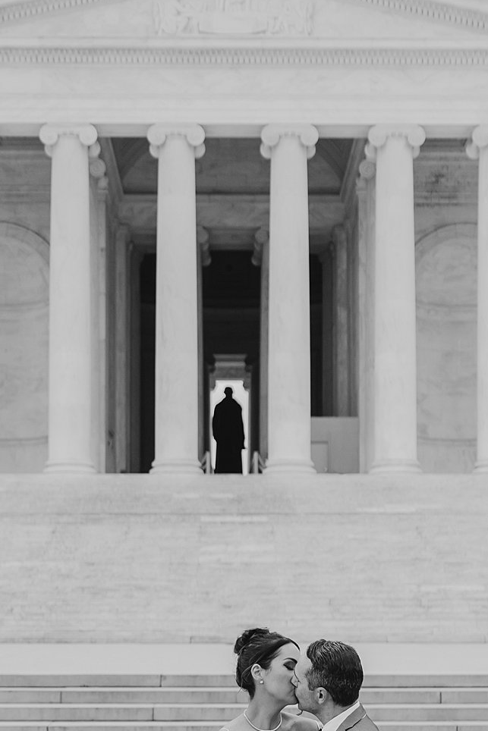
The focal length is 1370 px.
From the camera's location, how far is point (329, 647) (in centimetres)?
574

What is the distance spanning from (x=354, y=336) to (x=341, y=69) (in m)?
11.0

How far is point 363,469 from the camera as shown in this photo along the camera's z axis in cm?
4691

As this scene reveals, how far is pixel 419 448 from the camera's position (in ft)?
163

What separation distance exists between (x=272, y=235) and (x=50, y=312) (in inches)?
294

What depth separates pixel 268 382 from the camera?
43.8 m

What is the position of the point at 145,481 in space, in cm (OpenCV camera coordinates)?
(-287, 338, 3981)

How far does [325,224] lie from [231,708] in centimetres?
3947

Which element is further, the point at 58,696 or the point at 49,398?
the point at 49,398

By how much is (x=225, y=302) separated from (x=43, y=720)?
47.8 metres

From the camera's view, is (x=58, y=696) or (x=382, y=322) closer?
(x=58, y=696)

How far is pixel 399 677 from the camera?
56.9 ft

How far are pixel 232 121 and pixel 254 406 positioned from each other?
2981cm

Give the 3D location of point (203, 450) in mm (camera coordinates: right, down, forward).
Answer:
(-2090, 4333, 69880)

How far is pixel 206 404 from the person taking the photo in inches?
2830

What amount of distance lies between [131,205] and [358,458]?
44.8 ft

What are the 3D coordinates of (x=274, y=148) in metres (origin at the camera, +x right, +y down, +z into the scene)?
(0.97, -6.79, 44.13)

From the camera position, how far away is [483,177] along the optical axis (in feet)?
144

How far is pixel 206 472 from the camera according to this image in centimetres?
5474

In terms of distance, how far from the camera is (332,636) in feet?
80.7
